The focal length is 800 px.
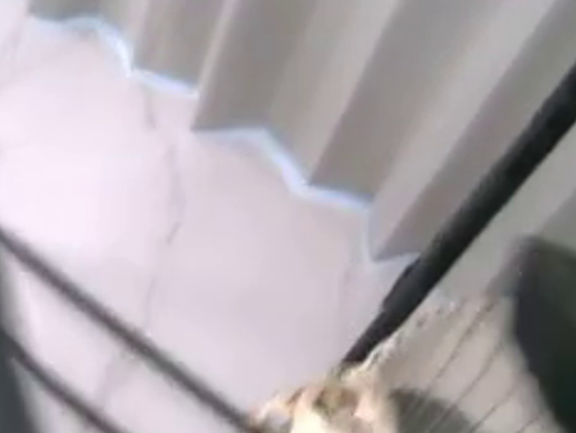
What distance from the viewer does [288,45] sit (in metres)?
1.417

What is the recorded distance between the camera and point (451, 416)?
37.12 inches

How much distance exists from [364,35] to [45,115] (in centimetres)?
57.7

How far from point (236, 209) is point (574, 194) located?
0.551m

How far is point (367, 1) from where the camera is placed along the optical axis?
130.0 centimetres

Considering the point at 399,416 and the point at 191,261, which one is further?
the point at 191,261

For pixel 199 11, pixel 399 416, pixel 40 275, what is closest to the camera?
pixel 399 416

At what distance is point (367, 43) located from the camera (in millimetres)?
1317

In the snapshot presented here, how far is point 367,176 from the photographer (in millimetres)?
1486

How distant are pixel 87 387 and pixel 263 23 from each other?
2.239 feet

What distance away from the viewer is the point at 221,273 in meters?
1.336

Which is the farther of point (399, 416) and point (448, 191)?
point (448, 191)

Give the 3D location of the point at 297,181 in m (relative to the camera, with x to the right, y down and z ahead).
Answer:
(0.014, -0.064, 1.536)

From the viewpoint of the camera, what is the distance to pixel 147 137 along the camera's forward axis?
1477 mm

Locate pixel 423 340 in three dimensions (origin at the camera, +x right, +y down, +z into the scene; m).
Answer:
(0.136, 0.127, 0.831)

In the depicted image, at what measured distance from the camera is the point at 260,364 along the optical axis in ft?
4.081

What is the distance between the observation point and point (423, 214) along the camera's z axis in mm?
1404

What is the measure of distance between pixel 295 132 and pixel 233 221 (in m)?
0.213

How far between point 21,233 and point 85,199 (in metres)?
0.140

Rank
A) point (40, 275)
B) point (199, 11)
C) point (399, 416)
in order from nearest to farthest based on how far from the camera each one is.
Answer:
point (399, 416) < point (40, 275) < point (199, 11)

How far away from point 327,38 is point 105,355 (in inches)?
25.25

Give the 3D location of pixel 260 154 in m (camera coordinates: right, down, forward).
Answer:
(-0.057, -0.117, 1.554)
